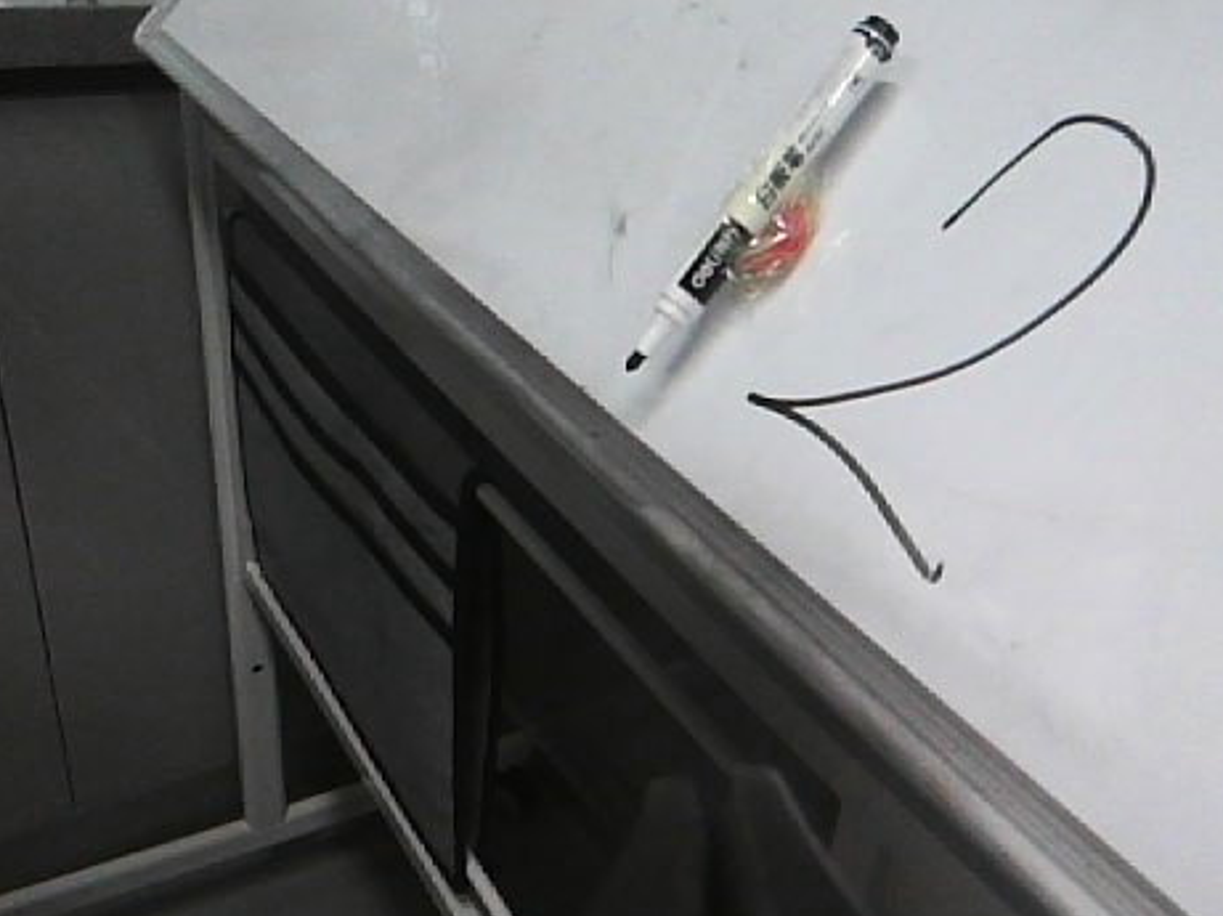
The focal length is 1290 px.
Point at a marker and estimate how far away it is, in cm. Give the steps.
Location: (823, 115)
Endpoints: (631, 370), (887, 24)
Span in pixels = √((887 − 631)² + (370 − 24)²) = 430 px
Physical span ≈ 13.6 cm
Depth = focal length × physical span ÷ span in pixels = 1290 × 13.6 ÷ 430 = 40.8 cm
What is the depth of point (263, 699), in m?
1.247
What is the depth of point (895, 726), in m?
0.326
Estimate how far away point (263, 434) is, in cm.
94.9
